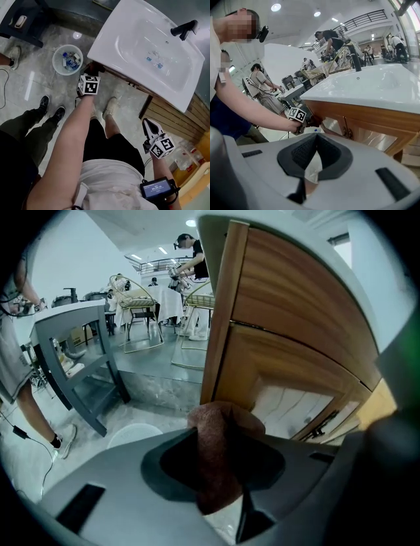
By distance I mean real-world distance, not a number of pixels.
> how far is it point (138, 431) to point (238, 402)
About 49.3 centimeters
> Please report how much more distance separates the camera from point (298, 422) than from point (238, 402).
About 2.4 centimeters
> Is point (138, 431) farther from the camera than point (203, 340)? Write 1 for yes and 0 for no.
0
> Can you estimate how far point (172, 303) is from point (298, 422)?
About 151.0 centimeters
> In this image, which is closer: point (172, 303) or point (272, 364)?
Point (272, 364)
